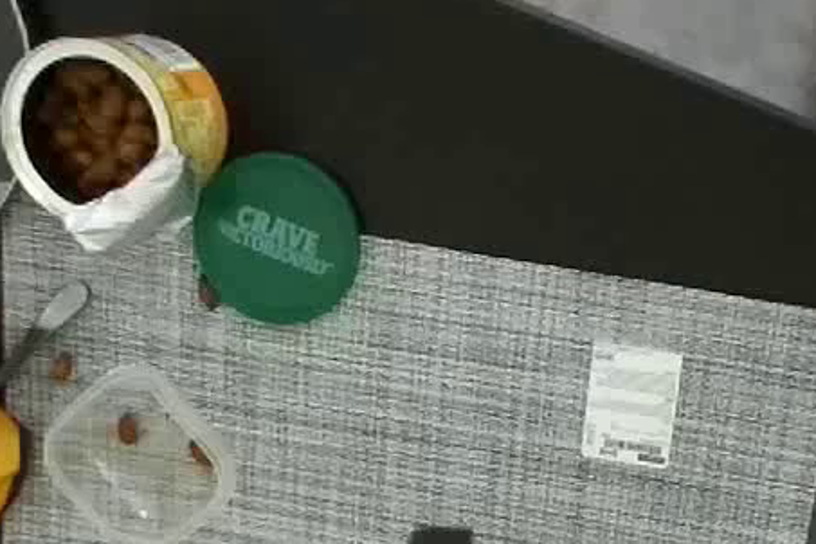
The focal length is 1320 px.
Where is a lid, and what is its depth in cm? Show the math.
Location: (274, 231)
Endpoints: (277, 154), (277, 323)
Apparent span = 323 - 154 = 169 px
Real span ~ 8.6 cm
Distance = focal length * real span / apparent span = 1320 * 8.6 / 169 = 67.2 cm
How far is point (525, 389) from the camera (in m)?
0.687
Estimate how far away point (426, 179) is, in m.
0.661
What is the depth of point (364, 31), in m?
0.644
